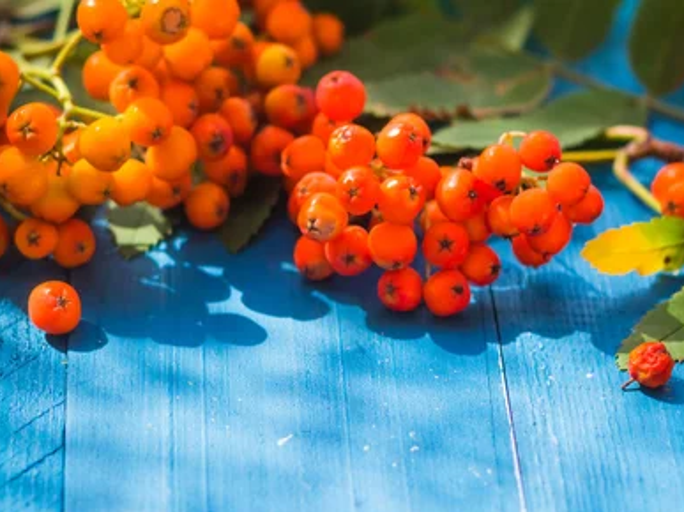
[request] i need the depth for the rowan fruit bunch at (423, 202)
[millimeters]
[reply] 329
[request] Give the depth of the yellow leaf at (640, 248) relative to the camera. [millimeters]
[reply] 344
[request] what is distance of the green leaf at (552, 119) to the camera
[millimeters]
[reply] 378
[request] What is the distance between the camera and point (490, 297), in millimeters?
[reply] 349
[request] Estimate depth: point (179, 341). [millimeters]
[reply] 335
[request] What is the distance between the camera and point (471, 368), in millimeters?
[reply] 331
